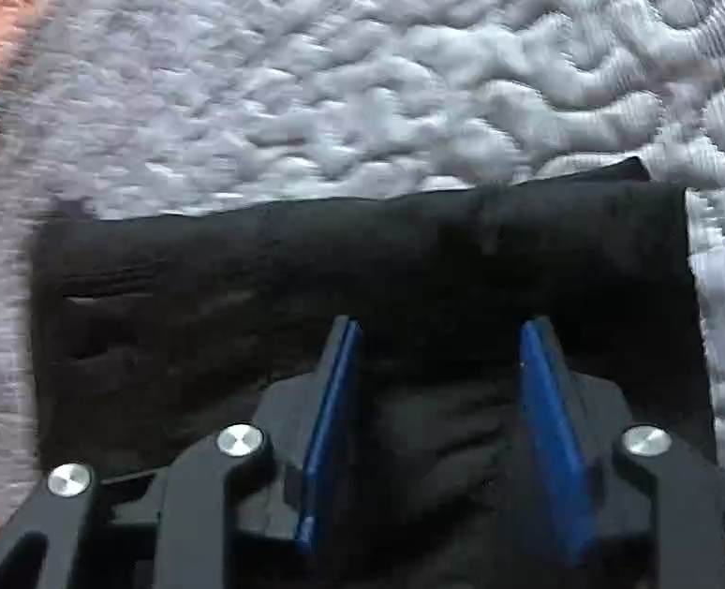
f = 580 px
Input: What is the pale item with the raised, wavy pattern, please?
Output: It looks like a quilted bed cover or blanket.
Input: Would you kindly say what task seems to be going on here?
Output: A gripper seems to be folding or handling a piece of black fabric.
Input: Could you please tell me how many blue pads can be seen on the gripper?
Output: Two blue pads.
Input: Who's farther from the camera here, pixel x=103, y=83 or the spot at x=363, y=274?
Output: I'd go with pixel x=103, y=83.
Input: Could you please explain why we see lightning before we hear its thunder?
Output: We see lightning first because light travels much faster than sound.
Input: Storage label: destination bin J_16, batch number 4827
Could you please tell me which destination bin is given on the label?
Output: The destination bin is J_16.
